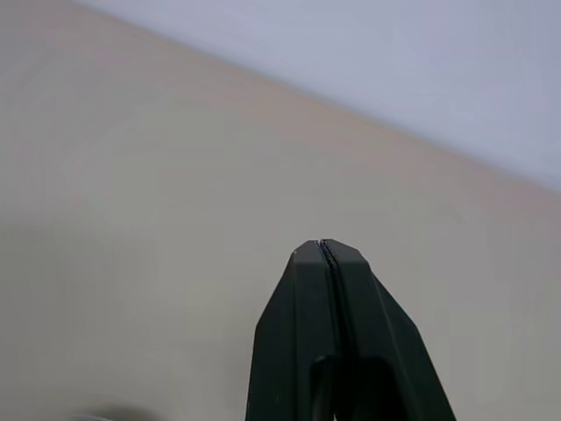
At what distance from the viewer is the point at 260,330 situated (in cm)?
6.6

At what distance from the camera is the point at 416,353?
0.062m

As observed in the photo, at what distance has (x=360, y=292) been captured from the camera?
0.068 m

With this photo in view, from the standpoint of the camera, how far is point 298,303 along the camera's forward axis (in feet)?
0.220

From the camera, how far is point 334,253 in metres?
0.081

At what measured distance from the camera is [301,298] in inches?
2.68
